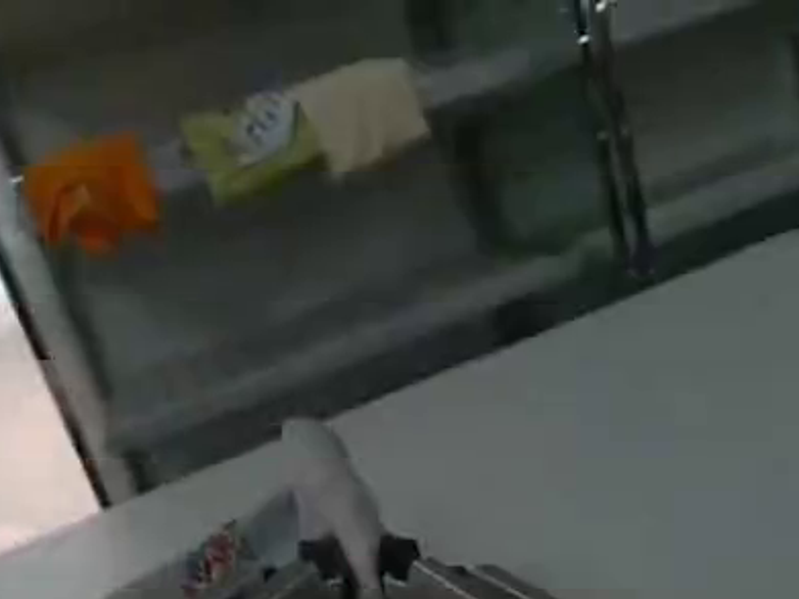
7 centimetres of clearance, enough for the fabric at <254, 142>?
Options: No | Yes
No
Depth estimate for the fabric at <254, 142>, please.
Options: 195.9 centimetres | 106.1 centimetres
106.1 centimetres
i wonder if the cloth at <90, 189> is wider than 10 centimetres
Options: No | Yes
Yes
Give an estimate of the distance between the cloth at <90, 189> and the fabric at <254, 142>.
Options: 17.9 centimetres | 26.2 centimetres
26.2 centimetres
